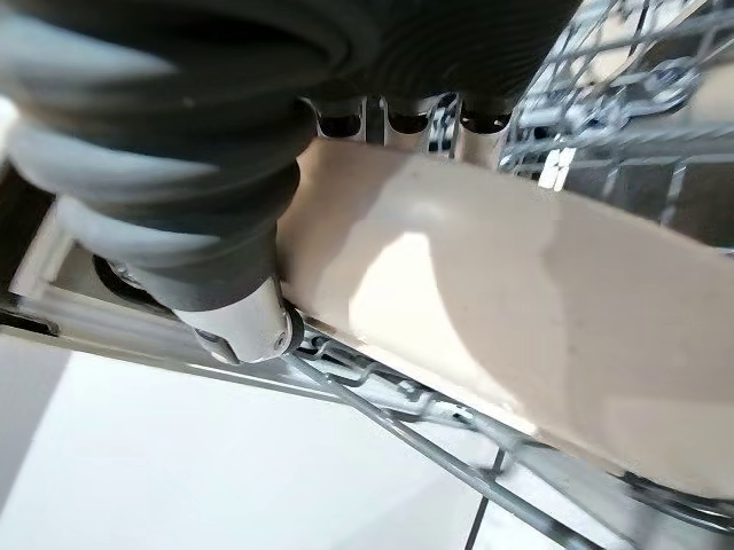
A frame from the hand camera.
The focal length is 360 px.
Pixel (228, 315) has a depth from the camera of 3 inches.
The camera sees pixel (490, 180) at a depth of 3 inches.
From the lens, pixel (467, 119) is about 5 inches away.
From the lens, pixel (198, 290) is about 3 inches away.
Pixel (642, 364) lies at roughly 3 inches from the camera.
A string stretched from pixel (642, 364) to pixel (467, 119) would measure 3 inches.
